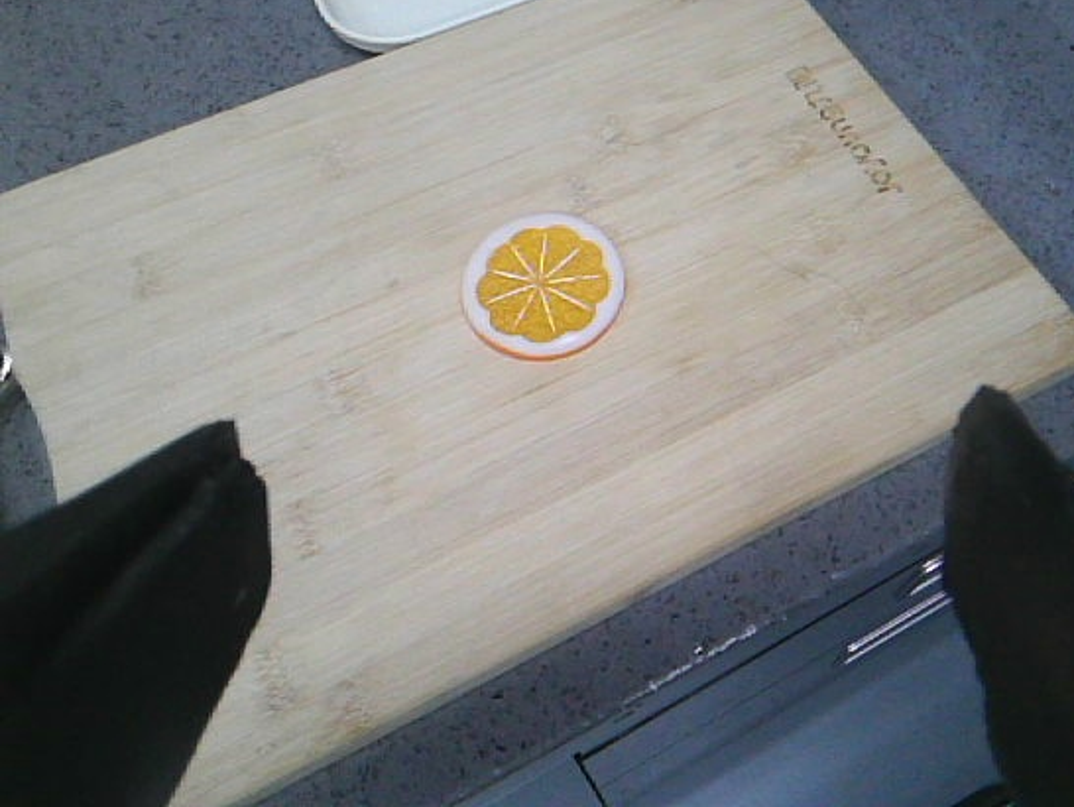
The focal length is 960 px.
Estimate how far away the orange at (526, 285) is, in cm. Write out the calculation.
Physical size ≈ 5.5 cm
Opposite edges: (465, 285), (622, 285)
Size in pixels = 622 − 465 = 157 px
Distance = focal length × physical size / size in pixels = 960 × 5.5 / 157 = 33.6 cm
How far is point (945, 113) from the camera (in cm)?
39.1
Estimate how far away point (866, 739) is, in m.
0.99
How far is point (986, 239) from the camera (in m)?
0.34
